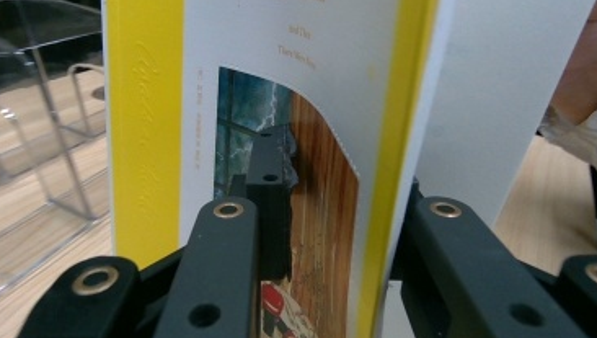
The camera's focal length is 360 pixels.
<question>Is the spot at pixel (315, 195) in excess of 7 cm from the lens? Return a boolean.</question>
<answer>True</answer>
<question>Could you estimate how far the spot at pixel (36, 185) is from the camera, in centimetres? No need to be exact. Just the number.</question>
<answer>28</answer>
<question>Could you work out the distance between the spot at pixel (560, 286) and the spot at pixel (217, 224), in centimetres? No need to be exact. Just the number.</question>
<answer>6</answer>
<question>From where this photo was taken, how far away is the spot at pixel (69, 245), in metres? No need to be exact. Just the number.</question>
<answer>0.24</answer>
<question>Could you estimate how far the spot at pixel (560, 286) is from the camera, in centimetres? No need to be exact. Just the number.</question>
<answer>6</answer>
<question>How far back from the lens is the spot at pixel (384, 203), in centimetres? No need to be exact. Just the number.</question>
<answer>8</answer>
